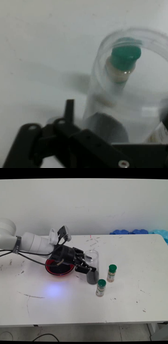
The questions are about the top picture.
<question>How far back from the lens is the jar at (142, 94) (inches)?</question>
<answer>13.8 inches</answer>
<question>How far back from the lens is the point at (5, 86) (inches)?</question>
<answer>12.8 inches</answer>
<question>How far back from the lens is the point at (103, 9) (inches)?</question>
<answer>18.1 inches</answer>
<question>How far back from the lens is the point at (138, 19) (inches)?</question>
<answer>17.9 inches</answer>
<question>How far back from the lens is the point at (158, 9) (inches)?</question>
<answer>19.1 inches</answer>
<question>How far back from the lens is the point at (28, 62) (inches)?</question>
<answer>14.0 inches</answer>
